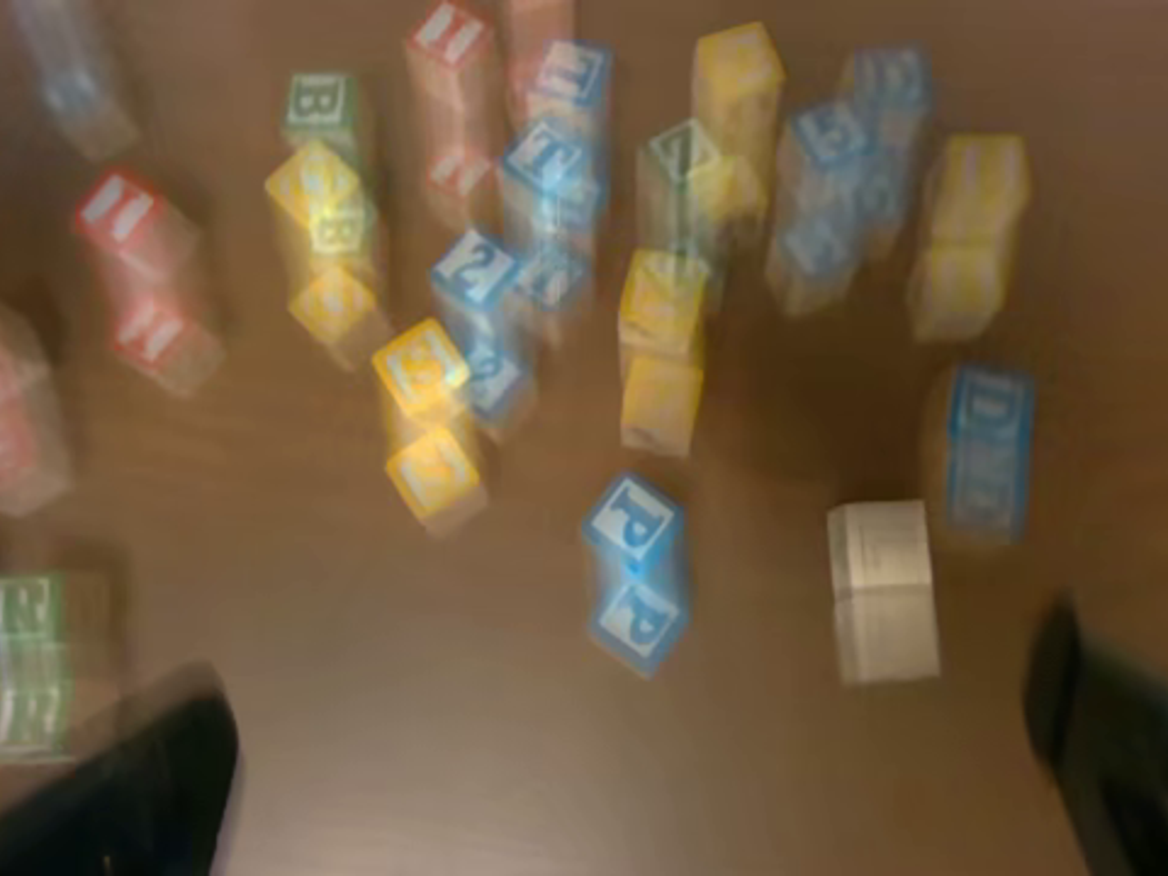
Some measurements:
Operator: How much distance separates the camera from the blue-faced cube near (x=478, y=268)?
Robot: About 14.3in.
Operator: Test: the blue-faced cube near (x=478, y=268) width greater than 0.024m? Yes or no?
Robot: Yes
